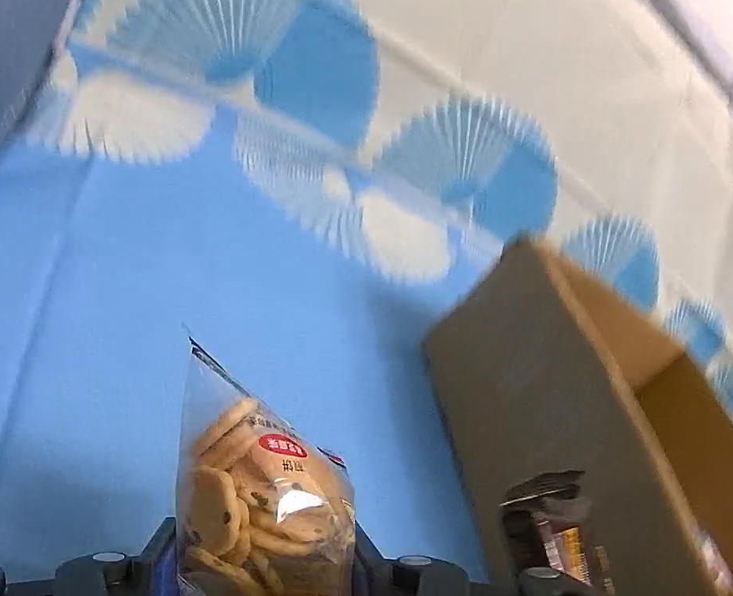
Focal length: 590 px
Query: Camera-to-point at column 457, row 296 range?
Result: Around 602 mm.
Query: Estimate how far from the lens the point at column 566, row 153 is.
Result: Looks like 718 mm.
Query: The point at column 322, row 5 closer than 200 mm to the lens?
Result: No
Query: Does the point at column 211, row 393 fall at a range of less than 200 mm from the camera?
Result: Yes
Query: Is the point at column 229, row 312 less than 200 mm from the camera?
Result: No
